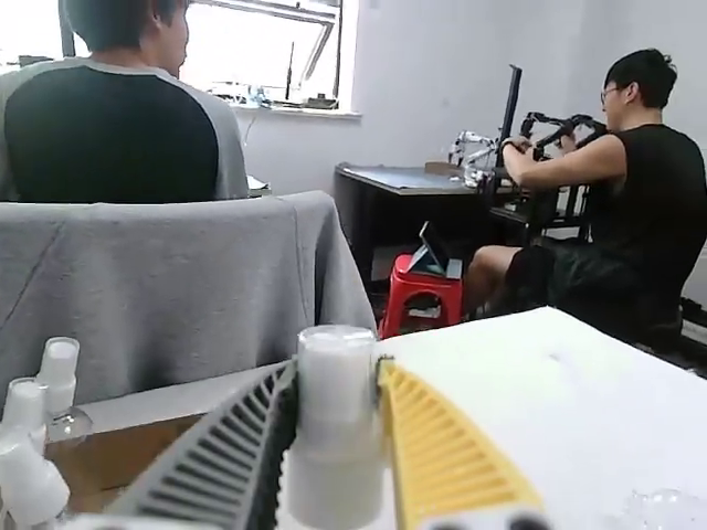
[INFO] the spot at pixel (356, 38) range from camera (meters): 2.3
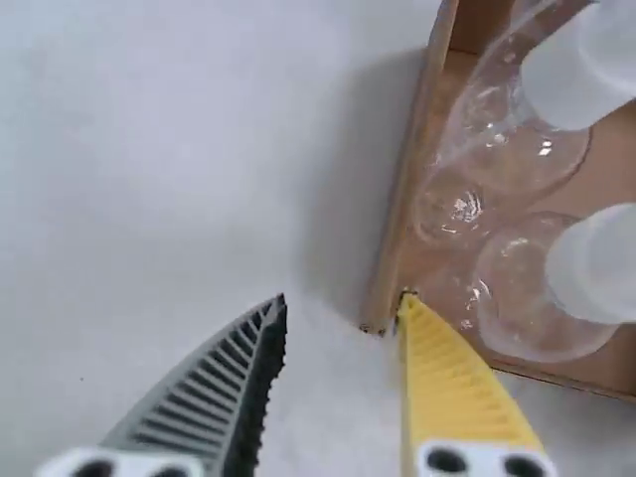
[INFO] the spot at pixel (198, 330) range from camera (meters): 0.2
